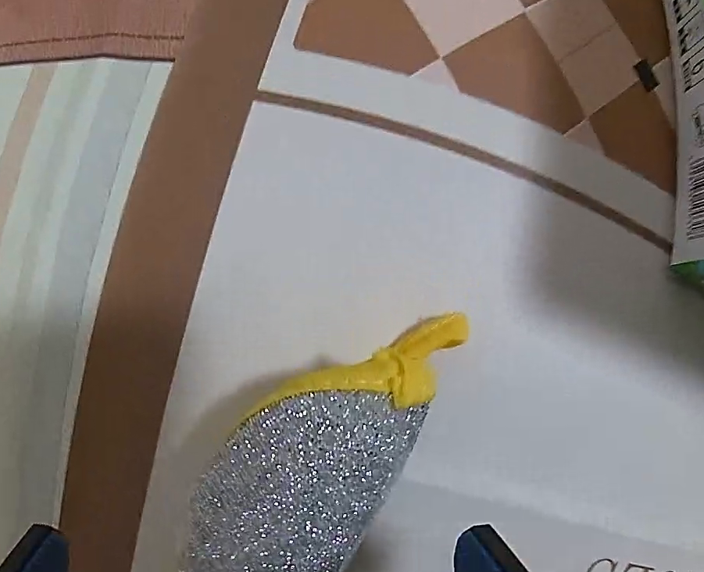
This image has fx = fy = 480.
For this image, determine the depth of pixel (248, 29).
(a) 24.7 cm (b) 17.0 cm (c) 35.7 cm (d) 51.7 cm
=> b
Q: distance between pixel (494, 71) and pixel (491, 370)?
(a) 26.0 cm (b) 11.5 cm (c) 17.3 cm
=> b
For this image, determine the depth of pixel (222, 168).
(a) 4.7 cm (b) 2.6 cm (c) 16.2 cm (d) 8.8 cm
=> c
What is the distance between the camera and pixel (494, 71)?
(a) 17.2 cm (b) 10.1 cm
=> a
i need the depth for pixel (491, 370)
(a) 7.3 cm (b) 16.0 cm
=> b
